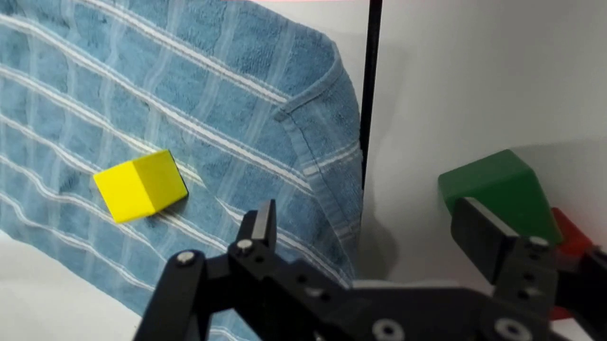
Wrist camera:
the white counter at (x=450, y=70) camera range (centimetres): 22
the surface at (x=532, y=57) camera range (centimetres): 20
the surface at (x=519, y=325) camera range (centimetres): 7
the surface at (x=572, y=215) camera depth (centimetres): 23
